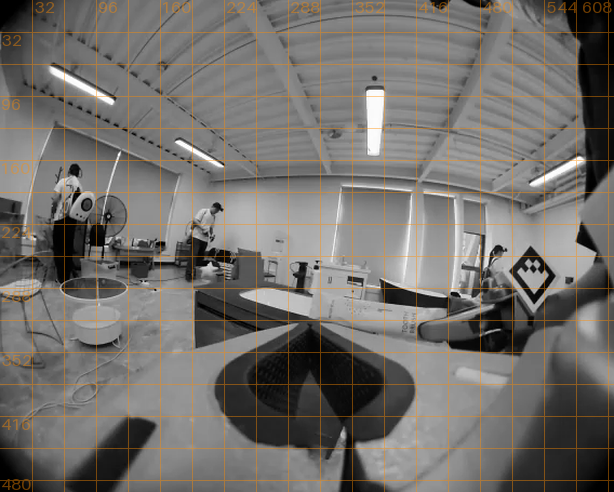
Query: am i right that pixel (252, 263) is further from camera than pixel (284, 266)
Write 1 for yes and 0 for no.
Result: 0
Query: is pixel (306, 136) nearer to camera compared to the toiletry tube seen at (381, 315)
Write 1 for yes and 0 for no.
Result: 0
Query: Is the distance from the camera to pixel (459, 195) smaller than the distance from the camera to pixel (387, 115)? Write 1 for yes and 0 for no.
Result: 0
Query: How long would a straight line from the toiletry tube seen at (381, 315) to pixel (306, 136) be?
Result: 3.09 meters.
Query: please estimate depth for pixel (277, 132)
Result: 2.46 meters.
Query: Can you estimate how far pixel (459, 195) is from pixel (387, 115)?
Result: 2.59 meters.
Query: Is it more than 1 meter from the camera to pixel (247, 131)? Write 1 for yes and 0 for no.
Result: 1
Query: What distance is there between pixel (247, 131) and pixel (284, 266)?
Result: 2.88 meters.
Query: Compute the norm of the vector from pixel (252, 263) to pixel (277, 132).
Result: 2.26 meters.
